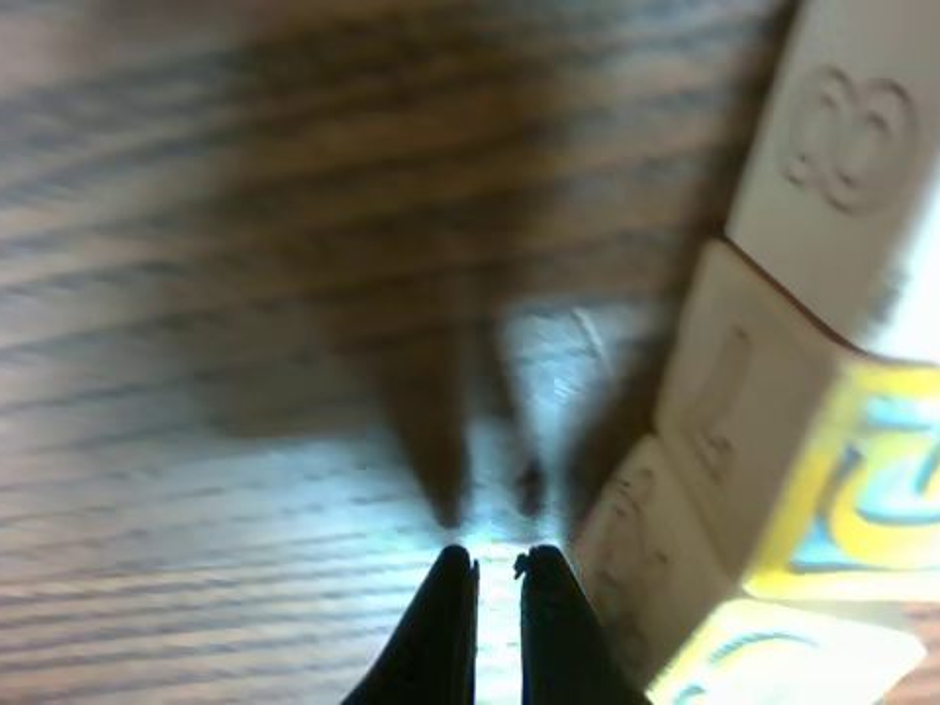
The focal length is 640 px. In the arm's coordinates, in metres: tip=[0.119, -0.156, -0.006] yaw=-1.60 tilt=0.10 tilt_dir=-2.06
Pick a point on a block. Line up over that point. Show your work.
Block: at (880, 470)
Where the gripper would land: (483, 545)
Gap right in the image ≈ 0.035 m
Gap up in the image ≈ 0.038 m
Image right, in the arm's axes = (cos(yaw), sin(yaw)) = (cos(-1.60), sin(-1.60)) = (-0.029, -1.000)
Image up, in the arm's axes = (-sin(yaw), cos(yaw)) = (1.000, -0.029)
Move = gap right × image right + gap up × image up = 0.035 × (-0.029, -1.000) + 0.038 × (1.000, -0.029) = (0.037, -0.036) m
Target = tip + move = (0.119, -0.156) + (0.037, -0.036) = (0.156, -0.192) m
Length of the move = √(0.037² + (-0.036)²) = 0.052 m
Lined up already (within 0.02 m)? 0.052 ≥ 0.02, so no
